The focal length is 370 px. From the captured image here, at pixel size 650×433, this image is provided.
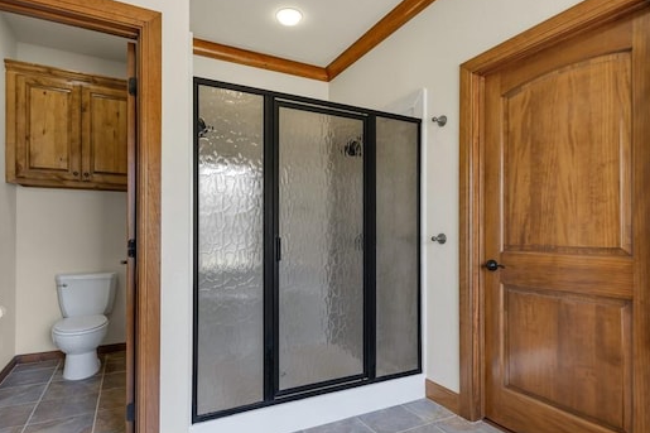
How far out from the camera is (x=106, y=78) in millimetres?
3083

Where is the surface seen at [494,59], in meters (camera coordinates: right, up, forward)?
(0.88, 0.81, 1.98)

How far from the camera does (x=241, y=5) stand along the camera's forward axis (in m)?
2.61

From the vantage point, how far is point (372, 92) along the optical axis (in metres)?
3.01

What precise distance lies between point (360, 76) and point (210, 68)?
1.30 m

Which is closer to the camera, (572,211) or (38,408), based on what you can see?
(572,211)

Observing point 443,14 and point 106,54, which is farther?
point 106,54

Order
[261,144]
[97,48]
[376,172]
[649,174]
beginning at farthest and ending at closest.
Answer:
1. [97,48]
2. [376,172]
3. [261,144]
4. [649,174]

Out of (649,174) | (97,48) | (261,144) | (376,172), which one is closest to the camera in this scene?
(649,174)

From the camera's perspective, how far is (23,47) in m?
3.00

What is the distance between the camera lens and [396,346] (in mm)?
2310

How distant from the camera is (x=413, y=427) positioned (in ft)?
6.48

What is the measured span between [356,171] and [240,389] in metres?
1.35

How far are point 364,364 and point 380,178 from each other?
3.71 ft

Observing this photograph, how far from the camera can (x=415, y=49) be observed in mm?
2547

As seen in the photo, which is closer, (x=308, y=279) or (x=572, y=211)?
(x=572, y=211)

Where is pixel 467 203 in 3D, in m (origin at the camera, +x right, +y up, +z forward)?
(0.80, 0.07, 2.10)

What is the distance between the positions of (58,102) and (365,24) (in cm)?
248

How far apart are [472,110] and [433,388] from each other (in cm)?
167

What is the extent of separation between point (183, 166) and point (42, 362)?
8.22 ft

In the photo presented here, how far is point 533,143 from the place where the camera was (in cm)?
188

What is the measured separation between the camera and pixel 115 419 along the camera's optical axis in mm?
2023

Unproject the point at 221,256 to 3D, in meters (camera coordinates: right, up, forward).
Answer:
(-0.51, -0.20, 1.79)
